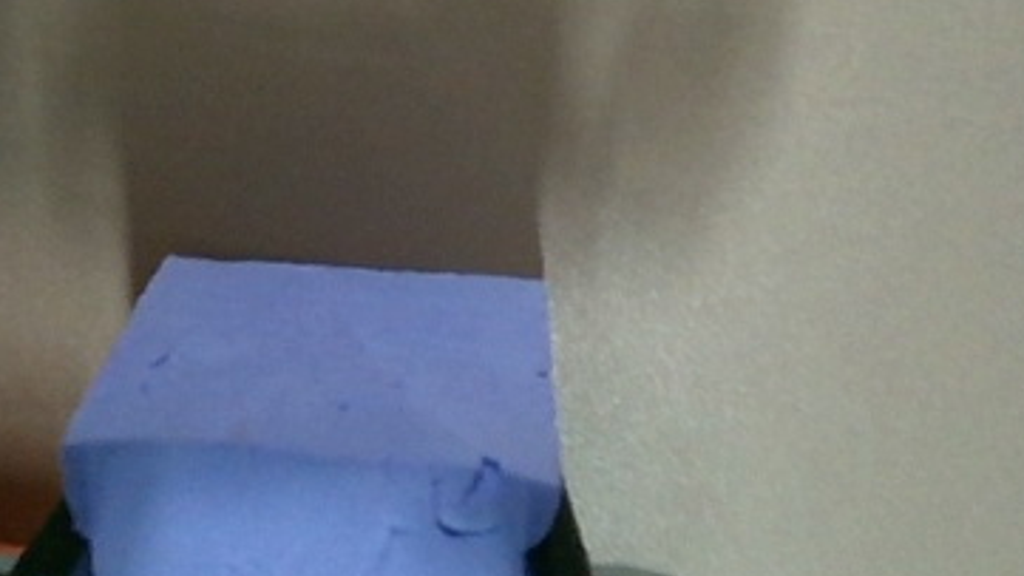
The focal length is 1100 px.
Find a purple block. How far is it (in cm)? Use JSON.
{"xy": [310, 455], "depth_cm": 12.7}
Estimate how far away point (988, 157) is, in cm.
16.5
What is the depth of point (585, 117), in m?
0.169
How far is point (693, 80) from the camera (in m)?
0.166
